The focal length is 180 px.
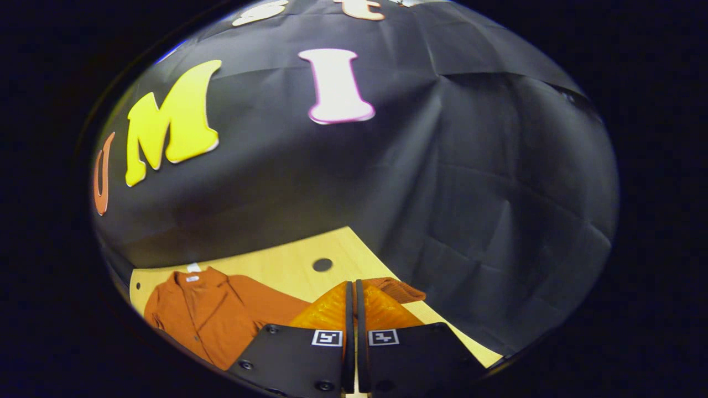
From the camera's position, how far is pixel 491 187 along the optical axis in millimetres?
462

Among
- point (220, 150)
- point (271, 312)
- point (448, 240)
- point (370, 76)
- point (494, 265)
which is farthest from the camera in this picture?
point (448, 240)

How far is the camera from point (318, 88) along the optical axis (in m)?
0.345

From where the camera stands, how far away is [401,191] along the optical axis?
62.2 centimetres

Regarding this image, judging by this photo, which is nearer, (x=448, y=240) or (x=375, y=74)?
(x=375, y=74)

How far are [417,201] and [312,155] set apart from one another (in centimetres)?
45.9

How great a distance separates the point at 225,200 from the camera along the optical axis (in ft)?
1.198

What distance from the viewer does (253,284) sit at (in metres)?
0.341

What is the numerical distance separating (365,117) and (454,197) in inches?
18.22

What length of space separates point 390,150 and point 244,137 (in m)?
0.422

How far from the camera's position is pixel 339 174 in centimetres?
49.1

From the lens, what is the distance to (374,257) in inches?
17.39

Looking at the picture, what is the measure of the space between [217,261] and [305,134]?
52.3cm

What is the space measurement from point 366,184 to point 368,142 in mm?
150

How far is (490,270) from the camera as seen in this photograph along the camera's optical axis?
48.1 cm

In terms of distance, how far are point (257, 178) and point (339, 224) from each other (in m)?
0.308

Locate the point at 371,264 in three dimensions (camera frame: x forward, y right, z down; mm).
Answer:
(418, 43, 173)

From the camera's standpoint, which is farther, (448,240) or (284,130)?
(448,240)

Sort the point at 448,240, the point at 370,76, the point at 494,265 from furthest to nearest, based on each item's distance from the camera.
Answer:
the point at 448,240, the point at 494,265, the point at 370,76

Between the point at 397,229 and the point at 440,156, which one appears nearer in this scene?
the point at 440,156

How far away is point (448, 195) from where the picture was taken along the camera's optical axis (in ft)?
2.049

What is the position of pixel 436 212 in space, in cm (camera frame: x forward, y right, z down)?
(69.0, 34.6, 4.2)

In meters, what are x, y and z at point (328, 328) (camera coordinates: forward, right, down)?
(0.069, -0.014, 0.073)
